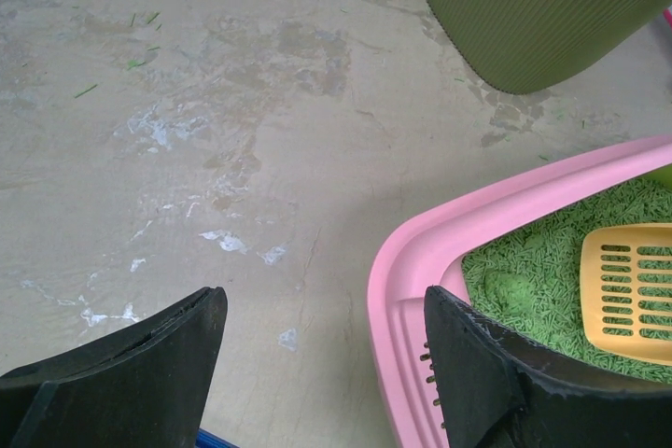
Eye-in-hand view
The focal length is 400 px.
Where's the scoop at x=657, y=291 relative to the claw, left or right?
right

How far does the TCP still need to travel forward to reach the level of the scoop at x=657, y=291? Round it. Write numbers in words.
nine centimetres

